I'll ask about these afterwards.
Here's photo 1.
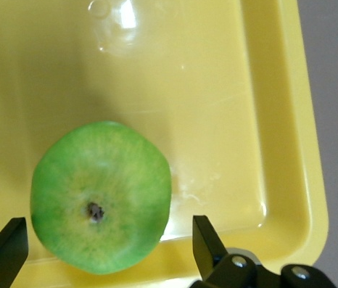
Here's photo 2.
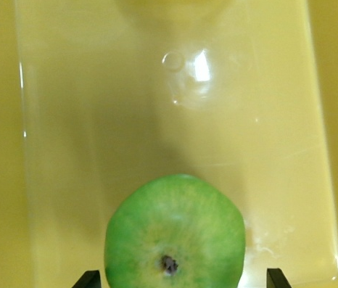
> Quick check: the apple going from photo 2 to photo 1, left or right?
Left.
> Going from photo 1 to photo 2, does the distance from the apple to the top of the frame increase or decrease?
Increase.
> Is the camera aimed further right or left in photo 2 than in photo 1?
Left.
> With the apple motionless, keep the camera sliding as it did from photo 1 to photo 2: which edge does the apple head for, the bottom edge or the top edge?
The bottom edge.
